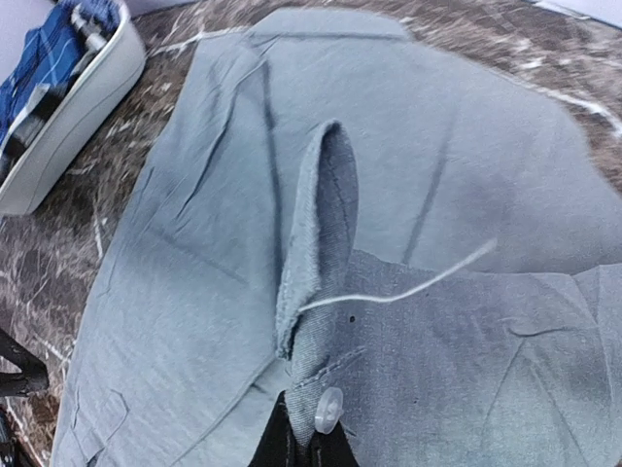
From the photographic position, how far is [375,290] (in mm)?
198

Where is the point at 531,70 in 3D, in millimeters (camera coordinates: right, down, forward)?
(199, -142, 218)

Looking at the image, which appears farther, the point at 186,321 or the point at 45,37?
the point at 45,37

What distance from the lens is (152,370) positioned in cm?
24.5

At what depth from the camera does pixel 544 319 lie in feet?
0.54

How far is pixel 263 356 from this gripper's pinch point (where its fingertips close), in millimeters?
132

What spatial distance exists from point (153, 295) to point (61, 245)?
0.20 metres

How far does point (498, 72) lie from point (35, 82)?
0.55m

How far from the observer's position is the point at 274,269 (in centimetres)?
23.4

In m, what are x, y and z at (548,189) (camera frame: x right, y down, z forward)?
(0.177, -0.032, 0.193)

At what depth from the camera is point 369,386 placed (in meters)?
0.17

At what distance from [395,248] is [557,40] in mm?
267

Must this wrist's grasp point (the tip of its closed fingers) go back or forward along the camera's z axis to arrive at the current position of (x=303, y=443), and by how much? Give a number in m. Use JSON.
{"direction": "back", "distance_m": 0.024}

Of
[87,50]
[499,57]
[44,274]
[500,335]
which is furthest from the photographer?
[44,274]

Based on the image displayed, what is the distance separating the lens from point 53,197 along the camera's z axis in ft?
1.23

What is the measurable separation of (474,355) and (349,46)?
26.2 centimetres

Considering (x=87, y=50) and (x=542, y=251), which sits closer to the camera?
(x=542, y=251)

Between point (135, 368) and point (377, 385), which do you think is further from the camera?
point (135, 368)

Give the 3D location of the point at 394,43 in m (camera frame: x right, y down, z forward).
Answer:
(0.082, -0.169, 0.255)

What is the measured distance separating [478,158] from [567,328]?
0.13 metres

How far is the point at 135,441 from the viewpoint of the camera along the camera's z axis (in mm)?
231

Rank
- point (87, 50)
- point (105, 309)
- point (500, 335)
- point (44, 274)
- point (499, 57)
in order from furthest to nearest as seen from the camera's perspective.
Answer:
point (44, 274)
point (87, 50)
point (105, 309)
point (499, 57)
point (500, 335)

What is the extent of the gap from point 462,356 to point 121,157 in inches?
15.08

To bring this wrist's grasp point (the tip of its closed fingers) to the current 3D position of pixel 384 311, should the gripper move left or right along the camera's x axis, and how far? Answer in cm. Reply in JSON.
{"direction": "right", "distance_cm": 4.9}

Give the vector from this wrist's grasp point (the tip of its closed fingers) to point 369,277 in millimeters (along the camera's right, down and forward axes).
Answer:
(42, -25, 111)

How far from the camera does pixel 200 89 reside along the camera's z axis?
1.008ft

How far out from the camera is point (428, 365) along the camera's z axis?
0.18 m
